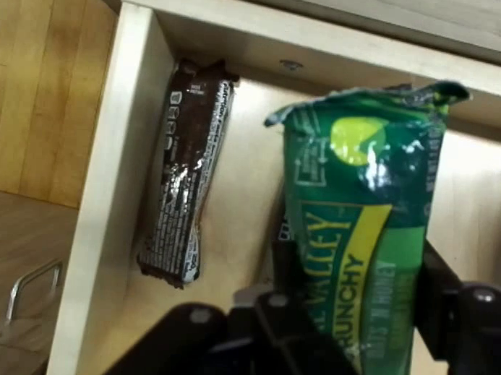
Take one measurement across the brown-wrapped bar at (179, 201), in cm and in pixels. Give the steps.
Actual size ≈ 12.4 cm
Opposite edges: (164, 280), (206, 65)
Size in pixels = √((206 − 164)² + (280 − 65)²) = 219 px
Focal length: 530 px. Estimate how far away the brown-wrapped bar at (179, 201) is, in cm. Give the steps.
Depth = focal length × actual size / size in pixels = 530 × 12.4 / 219 = 30.0 cm
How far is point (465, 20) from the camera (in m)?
0.208
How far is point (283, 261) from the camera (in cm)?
14.9
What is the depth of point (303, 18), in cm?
21.8
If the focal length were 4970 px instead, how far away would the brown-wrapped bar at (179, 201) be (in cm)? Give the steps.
Depth = focal length × actual size / size in pixels = 4970 × 12.4 / 219 = 281.4 cm
